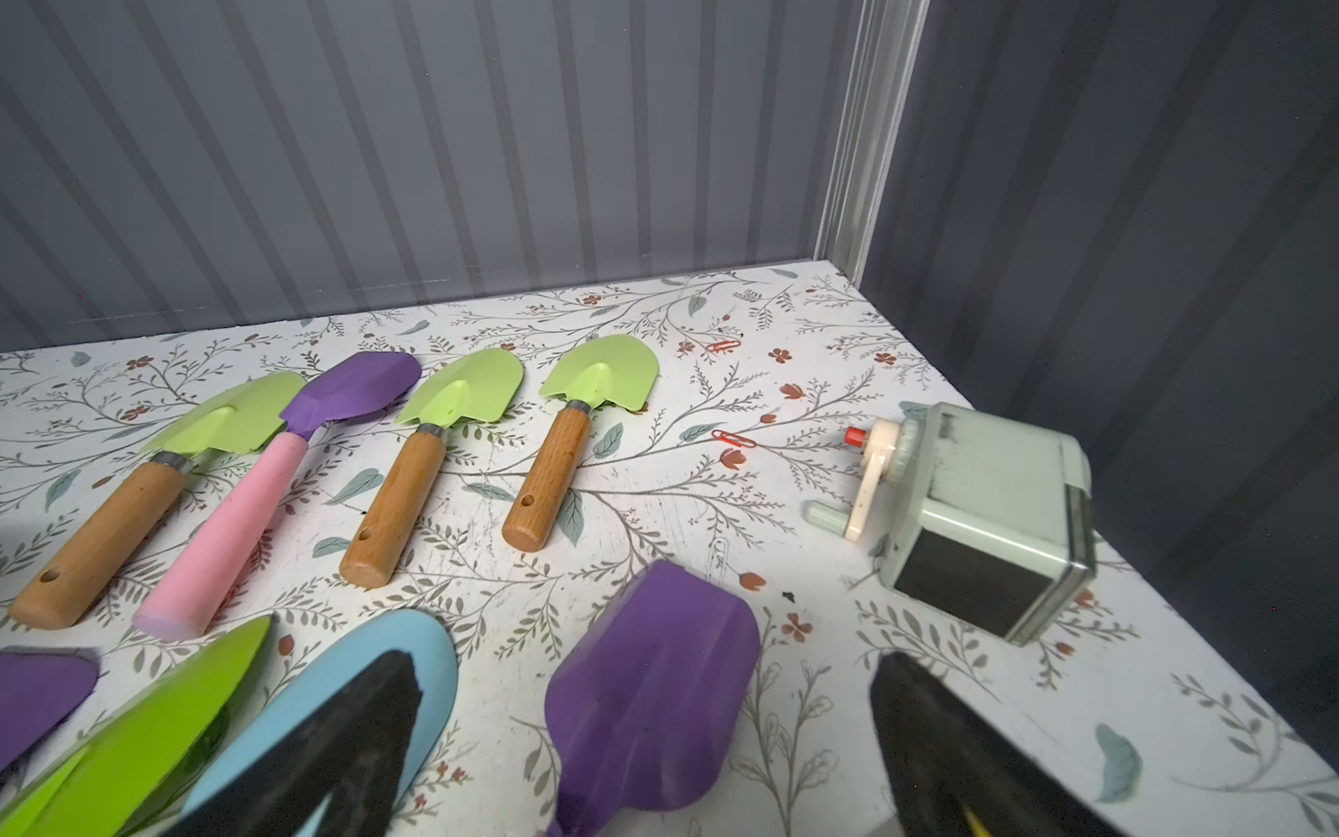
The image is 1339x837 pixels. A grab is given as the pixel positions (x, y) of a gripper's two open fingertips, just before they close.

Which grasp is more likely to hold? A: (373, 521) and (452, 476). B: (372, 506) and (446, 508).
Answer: B

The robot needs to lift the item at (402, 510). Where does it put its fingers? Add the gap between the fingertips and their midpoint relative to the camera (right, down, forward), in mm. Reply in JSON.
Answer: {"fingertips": [[357, 505], [457, 520]], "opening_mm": 59, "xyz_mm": [-129, 51, 251]}

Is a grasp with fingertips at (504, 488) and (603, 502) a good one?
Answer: Yes

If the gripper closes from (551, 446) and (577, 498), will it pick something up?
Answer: No

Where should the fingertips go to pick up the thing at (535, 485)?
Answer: [[523, 473], [596, 485]]

